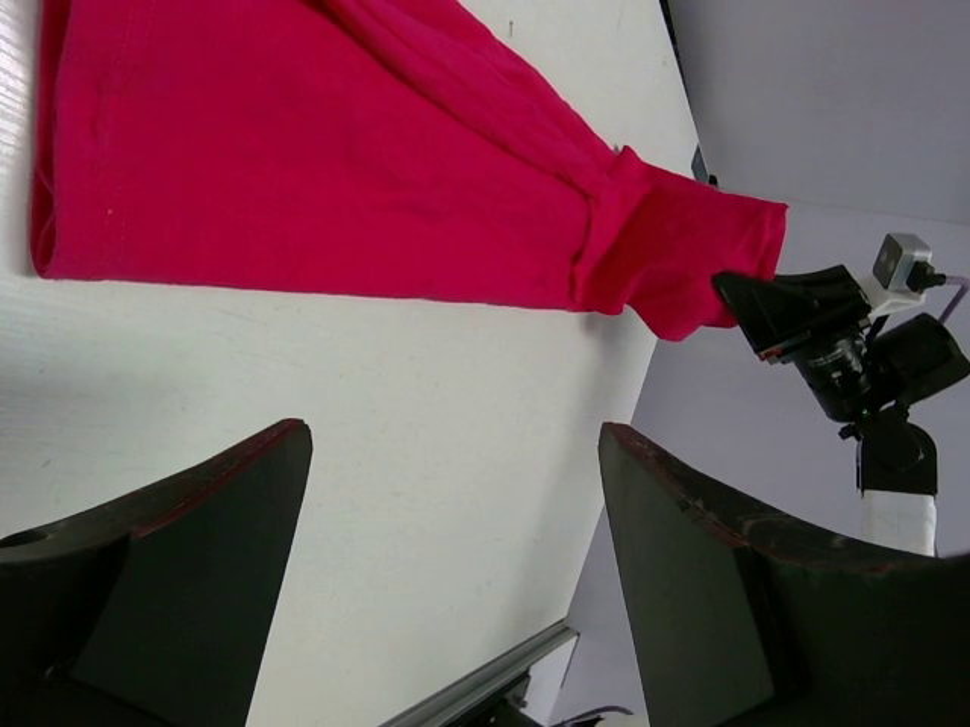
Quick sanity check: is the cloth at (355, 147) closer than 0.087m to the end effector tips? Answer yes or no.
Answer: No.
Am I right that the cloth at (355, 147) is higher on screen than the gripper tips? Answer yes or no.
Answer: Yes.
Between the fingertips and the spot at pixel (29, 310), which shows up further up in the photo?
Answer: The spot at pixel (29, 310).
